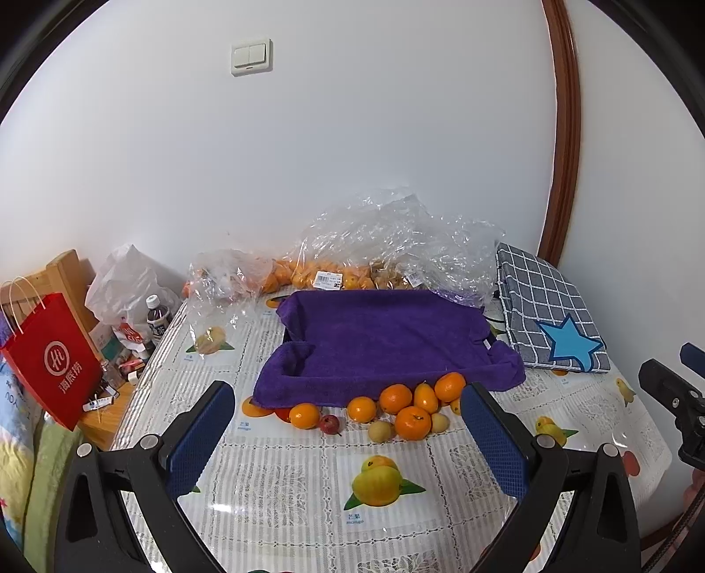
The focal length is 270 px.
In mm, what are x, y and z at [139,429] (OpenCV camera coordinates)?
(-291, 172, 265)

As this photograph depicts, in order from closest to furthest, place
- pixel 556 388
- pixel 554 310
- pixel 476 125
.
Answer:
pixel 556 388
pixel 554 310
pixel 476 125

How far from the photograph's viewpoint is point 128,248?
0.448 m

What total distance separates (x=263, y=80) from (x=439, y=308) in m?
0.602

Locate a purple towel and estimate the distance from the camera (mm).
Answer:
[388, 335], 443 mm

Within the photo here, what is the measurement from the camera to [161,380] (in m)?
0.344

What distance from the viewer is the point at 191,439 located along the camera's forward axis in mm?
70

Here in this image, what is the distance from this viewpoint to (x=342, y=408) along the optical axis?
33.3cm

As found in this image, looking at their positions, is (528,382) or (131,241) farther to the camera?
(131,241)

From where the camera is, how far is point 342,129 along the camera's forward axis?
1.608 ft

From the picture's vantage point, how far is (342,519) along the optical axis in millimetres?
209

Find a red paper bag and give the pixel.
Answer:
(53, 362)

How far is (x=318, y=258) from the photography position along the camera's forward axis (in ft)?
1.865

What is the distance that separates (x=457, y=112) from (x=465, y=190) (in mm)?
198

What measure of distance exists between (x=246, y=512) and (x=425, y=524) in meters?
0.183

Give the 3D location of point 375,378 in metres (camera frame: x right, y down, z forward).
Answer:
(0.033, 0.091, 0.328)

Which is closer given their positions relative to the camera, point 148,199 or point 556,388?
point 556,388

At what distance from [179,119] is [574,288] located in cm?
101.2

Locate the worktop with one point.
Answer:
(282, 498)

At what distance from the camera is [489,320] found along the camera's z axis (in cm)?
48.8

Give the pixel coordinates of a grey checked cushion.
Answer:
(547, 309)
